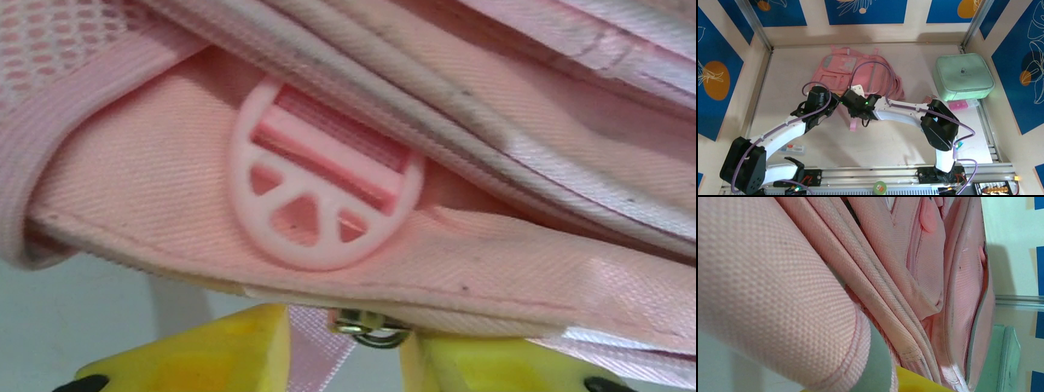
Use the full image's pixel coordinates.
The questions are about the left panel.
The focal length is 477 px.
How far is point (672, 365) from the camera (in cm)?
8.3
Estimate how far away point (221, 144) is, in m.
0.08
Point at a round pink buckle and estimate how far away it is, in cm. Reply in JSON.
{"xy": [324, 196], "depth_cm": 7.6}
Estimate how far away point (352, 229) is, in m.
0.08
